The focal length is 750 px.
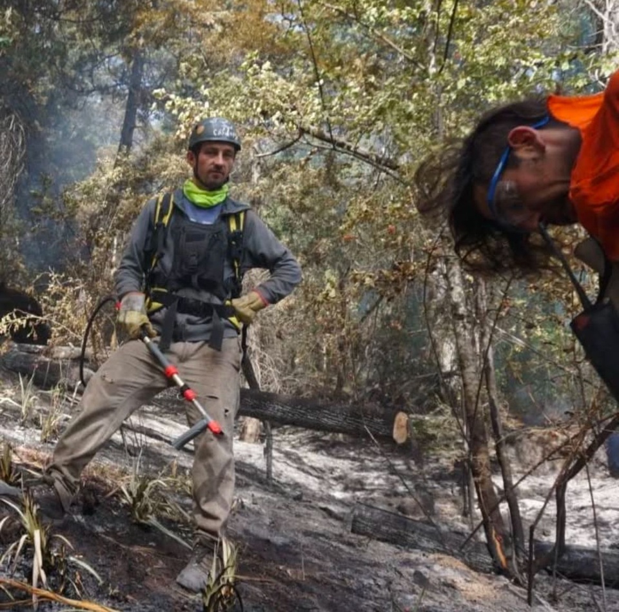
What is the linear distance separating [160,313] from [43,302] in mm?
8375

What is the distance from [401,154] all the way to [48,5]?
462 inches

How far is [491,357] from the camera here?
634 centimetres

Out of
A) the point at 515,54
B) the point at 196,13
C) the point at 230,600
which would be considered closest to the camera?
the point at 230,600

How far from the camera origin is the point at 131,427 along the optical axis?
637cm

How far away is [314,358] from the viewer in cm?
1110

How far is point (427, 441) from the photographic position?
333 inches

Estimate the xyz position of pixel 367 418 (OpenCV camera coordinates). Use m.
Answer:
(0.51, 0.98, 6.52)

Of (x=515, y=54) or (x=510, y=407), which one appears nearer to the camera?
(x=515, y=54)

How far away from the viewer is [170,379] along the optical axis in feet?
13.0

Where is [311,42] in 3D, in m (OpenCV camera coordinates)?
(0.02, -2.48, 7.02)

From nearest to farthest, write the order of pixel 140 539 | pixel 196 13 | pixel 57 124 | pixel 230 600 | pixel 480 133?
1. pixel 480 133
2. pixel 230 600
3. pixel 140 539
4. pixel 196 13
5. pixel 57 124

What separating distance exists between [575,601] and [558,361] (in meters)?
1.74

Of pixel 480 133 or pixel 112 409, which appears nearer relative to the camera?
pixel 480 133

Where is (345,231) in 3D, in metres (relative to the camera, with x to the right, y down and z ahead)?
(0.38, -0.78, 7.83)

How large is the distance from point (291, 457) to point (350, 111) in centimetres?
509

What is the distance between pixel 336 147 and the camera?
784cm

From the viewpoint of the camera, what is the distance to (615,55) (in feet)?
20.8

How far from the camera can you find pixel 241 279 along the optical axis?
4402 millimetres

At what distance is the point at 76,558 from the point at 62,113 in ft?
67.9

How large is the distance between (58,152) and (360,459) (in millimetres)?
15502

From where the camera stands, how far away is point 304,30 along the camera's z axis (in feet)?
27.1

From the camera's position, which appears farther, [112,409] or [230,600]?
[112,409]
